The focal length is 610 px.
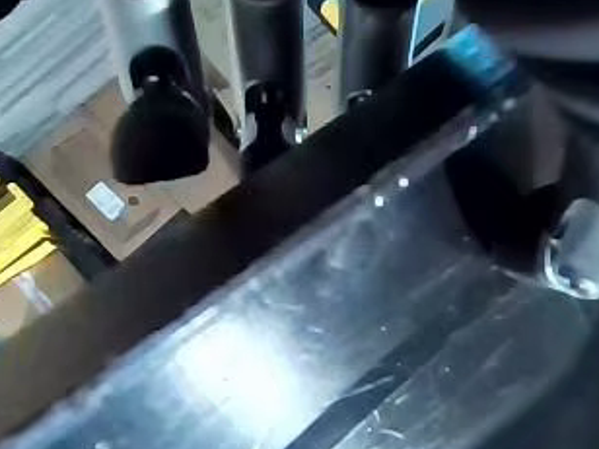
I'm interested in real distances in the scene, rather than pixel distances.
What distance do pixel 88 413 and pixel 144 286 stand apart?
20mm

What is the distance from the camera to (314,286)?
101 millimetres

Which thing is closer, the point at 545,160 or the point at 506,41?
the point at 506,41

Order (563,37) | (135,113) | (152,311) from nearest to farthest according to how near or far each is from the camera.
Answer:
1. (563,37)
2. (152,311)
3. (135,113)

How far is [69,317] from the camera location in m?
0.10

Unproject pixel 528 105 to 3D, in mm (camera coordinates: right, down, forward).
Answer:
(36, -19, 97)

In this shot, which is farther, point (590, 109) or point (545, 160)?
point (545, 160)

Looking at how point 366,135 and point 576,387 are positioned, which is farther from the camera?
point 576,387

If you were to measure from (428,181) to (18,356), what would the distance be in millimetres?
70

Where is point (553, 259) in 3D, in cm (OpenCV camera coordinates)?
(4.4, 0.6, 10.5)

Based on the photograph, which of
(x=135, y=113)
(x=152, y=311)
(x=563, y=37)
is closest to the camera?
(x=563, y=37)

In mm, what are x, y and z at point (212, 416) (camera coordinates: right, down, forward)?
(-15, 33, 102)

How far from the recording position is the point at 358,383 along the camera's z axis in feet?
0.39

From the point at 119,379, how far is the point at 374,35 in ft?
0.26

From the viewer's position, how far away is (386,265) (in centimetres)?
10.8

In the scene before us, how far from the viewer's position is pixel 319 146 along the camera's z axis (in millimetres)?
104

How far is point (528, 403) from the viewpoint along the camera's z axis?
0.14 metres

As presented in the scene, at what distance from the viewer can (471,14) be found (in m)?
0.07

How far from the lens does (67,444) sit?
87mm

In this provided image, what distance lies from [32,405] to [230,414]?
32 millimetres

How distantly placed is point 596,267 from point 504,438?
2.56 inches

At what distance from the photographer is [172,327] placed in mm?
90
